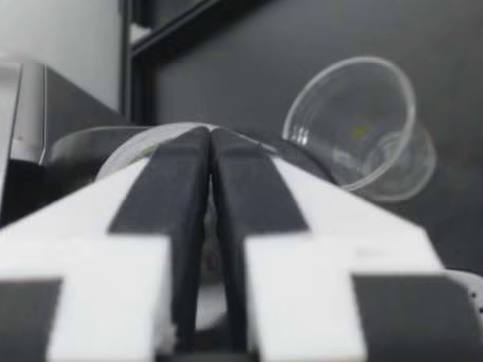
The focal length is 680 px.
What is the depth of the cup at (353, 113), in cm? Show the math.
True span ≈ 9.9 cm
Edge pixels: (312, 78), (430, 177)
Span in pixels = √((430 − 312)² + (177 − 78)²) = 154 px
Depth = focal length × true span ÷ span in pixels = 680 × 9.9 ÷ 154 = 43.7 cm
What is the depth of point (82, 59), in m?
0.67
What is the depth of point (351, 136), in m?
0.47
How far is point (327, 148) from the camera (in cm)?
45.6
